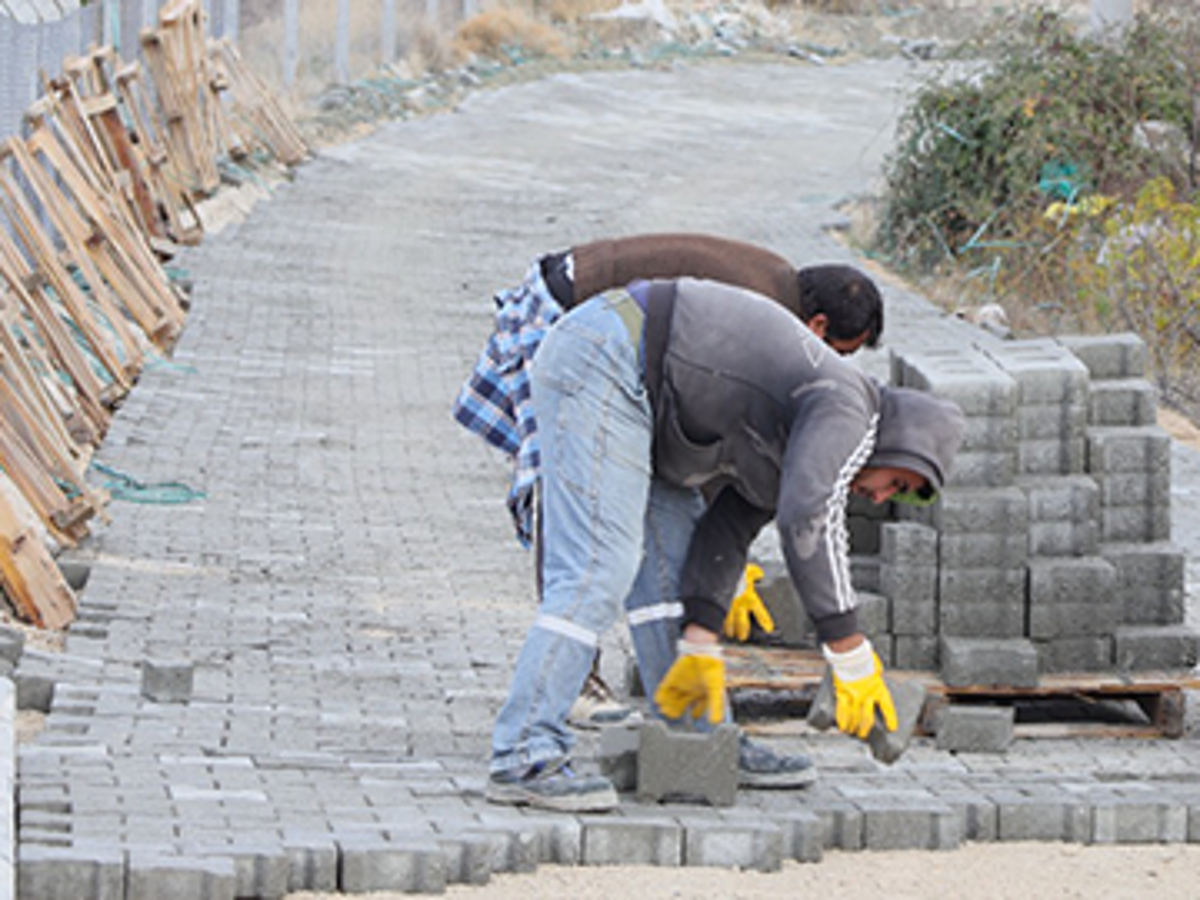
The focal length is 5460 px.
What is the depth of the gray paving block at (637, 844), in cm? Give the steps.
Opposite edges: (580, 840), (681, 841)
Physical size ≈ 23.6 cm
Apparent size = √((681 - 580)² + (841 - 840)²) = 101 px
Distance from the camera = focal length · physical size / apparent size = 5460 · 23.6 / 101 = 1275.8 cm
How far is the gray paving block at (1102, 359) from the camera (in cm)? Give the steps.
Opposite edges: (1061, 346), (1145, 343)
Physical size ≈ 26.7 cm
Apparent size = √((1145 - 1061)² + (346 - 343)²) = 84 px
Distance from the camera = focal length · physical size / apparent size = 5460 · 26.7 / 84 = 1735.5 cm
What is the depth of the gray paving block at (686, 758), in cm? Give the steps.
Opposite edges: (636, 763), (737, 763)
Physical size ≈ 24.7 cm
Apparent size = 737 - 636 = 101 px
Distance from the camera = focal length · physical size / apparent size = 5460 · 24.7 / 101 = 1335.3 cm
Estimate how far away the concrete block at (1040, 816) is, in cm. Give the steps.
Opposite edges: (996, 815), (1087, 817)
Physical size ≈ 22.5 cm
Apparent size = √((1087 - 996)² + (817 - 815)²) = 91 px
Distance from the camera = focal length · physical size / apparent size = 5460 · 22.5 / 91 = 1350.0 cm
